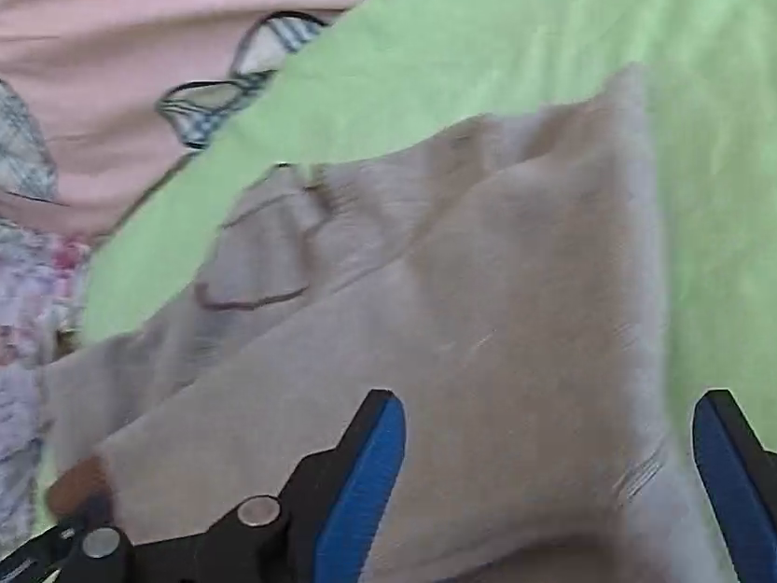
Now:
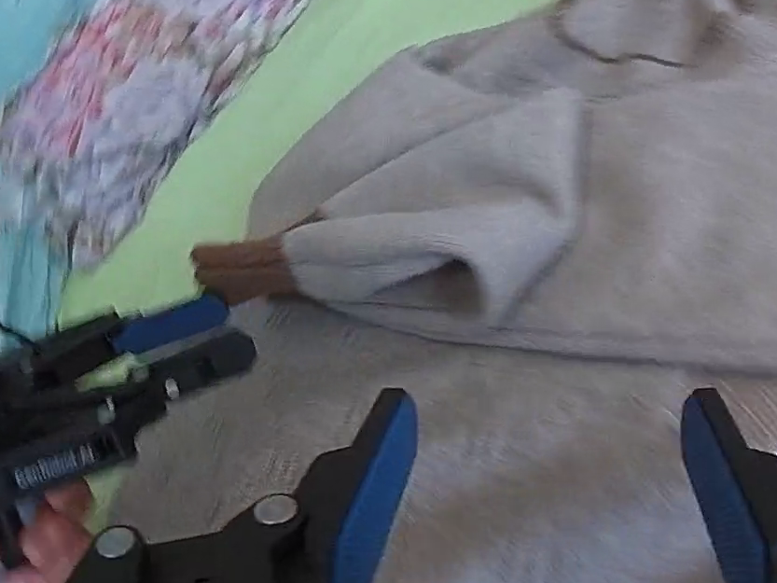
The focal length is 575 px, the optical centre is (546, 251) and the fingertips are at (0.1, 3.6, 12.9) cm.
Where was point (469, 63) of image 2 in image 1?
[166, 346]
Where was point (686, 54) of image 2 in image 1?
[299, 279]
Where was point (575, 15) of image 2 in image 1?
[214, 276]
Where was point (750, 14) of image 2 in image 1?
[332, 217]
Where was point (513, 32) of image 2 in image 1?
[179, 309]
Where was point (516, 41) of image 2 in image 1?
[185, 317]
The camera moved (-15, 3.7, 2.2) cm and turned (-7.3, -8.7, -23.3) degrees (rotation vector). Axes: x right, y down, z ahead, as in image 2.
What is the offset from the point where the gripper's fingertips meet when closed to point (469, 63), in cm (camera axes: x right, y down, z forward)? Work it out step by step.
In image 1: (166, 346)
Lens distortion: too large to triangulate
Estimated depth ~ 32.2 cm
Right of the camera ~ -4.5 cm
Down from the camera ~ -11.0 cm
From the fingertips = (right, down, depth) - fingertips = (-4.5, -11.0, 32.2) - (0.1, 3.6, 12.9) = (-4.6, -14.6, 19.3) cm
Would the fingertips close on that exact spot? no
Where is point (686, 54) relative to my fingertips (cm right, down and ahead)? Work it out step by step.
In image 1: (299, 279)
Lens distortion: too large to triangulate
Estimated depth ~ 27.9 cm
Right of the camera ~ 7.2 cm
Down from the camera ~ -10.2 cm
From the fingertips = (right, down, depth) - fingertips = (7.2, -10.2, 27.9) - (0.1, 3.6, 12.9) = (7.1, -13.8, 15.0) cm
Would the fingertips close on that exact spot? no
